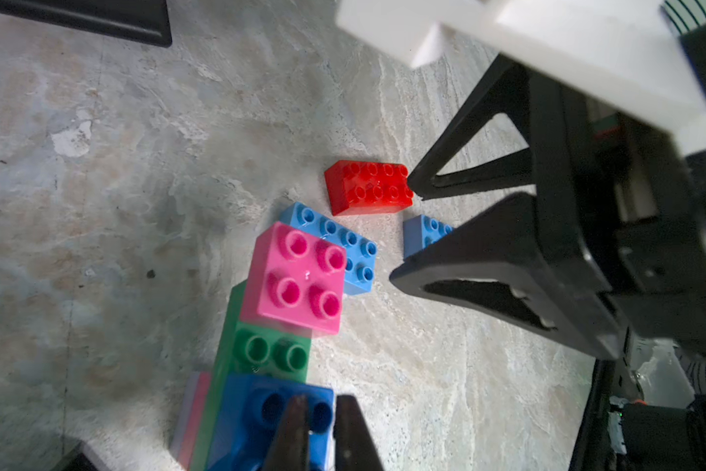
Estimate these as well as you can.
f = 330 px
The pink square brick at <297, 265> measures 32 mm across.
